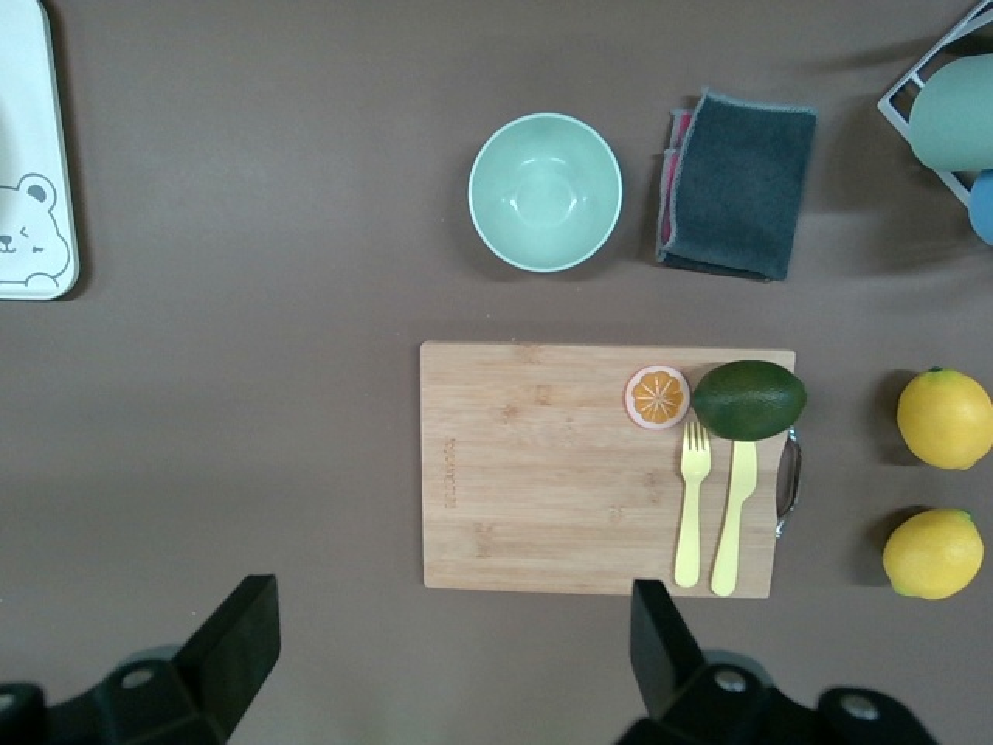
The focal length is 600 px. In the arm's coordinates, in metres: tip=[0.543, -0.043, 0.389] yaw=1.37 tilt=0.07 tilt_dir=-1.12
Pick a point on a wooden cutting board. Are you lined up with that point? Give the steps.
Wooden cutting board: at (550, 495)
Going straight down, the gripper lands at: (508, 373)
Error right in the image ≈ 0.038 m
Error up in the image ≈ -0.116 m
Image right, in the arm's axes = (cos(yaw), sin(yaw)) = (cos(1.37), sin(1.37)) = (0.199, 0.980)
Image up, in the arm's axes = (-sin(yaw), cos(yaw)) = (-0.980, 0.199)
Move = error right * image right + error up * image up = 0.038 * (0.199, 0.980) + (-0.116) * (-0.980, 0.199) = (0.121, 0.014) m
Target = tip + move = (0.543, -0.043) + (0.121, 0.014) = (0.664, -0.029) m
Length of the move = sqrt(0.121^2 + 0.014^2) = 0.122 m
Lined up (within 0.02 m)? 0.122 >= 0.02, so no
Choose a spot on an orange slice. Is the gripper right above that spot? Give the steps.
Orange slice: at (657, 395)
Going straight down, the gripper lands at: (508, 373)
Error right in the image ≈ 0.132 m
Error up in the image ≈ -0.019 m
Image right, in the arm's axes = (cos(yaw), sin(yaw)) = (cos(1.37), sin(1.37)) = (0.199, 0.980)
Image up, in the arm's axes = (-sin(yaw), cos(yaw)) = (-0.980, 0.199)
Move = error right * image right + error up * image up = 0.132 * (0.199, 0.980) + (-0.019) * (-0.980, 0.199) = (0.045, 0.126) m
Target = tip + move = (0.543, -0.043) + (0.045, 0.126) = (0.588, 0.083) m
Length of the move = sqrt(0.045^2 + 0.126^2) = 0.134 m
Lined up (within 0.02 m)? 0.134 >= 0.02, so no
